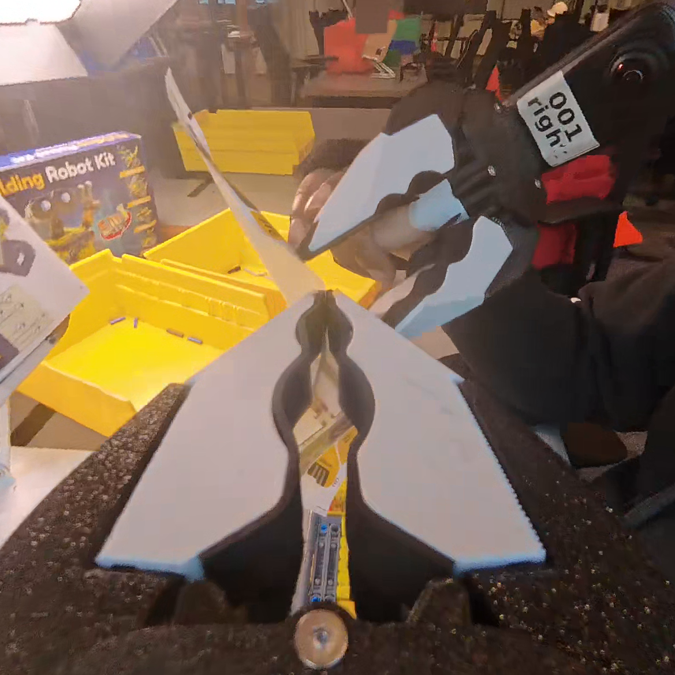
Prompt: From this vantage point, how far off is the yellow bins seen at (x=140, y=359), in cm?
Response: 62.6 cm

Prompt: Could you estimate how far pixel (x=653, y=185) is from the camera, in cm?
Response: 337.7 cm

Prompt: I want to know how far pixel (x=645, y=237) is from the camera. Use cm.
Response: 273.3 cm

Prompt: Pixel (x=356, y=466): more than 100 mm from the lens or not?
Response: no

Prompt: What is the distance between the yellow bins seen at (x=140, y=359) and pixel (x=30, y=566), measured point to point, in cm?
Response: 60.7 cm

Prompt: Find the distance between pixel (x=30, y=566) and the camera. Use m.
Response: 0.062 m

